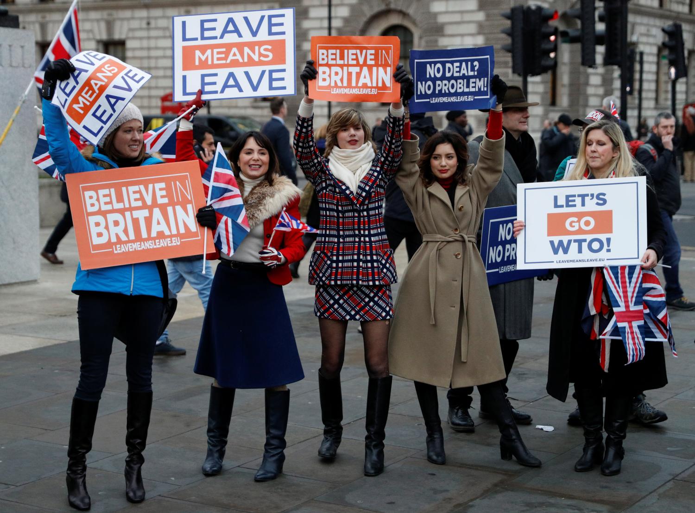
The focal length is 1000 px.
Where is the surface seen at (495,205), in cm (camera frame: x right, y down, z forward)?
(84, -29, 571)

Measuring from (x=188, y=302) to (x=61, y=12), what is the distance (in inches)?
1446

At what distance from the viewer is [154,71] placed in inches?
1645

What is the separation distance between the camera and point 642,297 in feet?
16.3

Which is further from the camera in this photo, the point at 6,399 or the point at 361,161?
the point at 6,399

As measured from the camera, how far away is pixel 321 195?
512cm

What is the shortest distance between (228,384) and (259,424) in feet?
3.15

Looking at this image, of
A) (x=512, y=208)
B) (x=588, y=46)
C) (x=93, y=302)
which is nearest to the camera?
(x=93, y=302)

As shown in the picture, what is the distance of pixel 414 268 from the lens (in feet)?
17.1

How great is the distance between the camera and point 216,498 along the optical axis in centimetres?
455

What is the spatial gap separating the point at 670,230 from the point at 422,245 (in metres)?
4.95

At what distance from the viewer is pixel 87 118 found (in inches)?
179

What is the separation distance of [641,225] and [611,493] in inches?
51.8

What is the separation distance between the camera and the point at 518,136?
5.97m

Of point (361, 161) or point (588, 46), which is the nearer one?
point (361, 161)

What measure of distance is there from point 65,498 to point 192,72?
227 cm

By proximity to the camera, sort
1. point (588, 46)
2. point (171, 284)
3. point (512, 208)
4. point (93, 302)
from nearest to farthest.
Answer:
point (93, 302) → point (512, 208) → point (171, 284) → point (588, 46)

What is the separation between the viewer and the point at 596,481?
4.77 metres

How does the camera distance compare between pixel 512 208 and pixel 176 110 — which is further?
pixel 176 110

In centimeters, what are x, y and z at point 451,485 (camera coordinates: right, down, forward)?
(49, 108, 471)

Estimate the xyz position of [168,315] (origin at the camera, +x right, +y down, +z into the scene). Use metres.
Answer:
(-0.87, 0.29, 4.86)

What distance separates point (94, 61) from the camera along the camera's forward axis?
185 inches

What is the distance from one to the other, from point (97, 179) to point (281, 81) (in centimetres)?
123
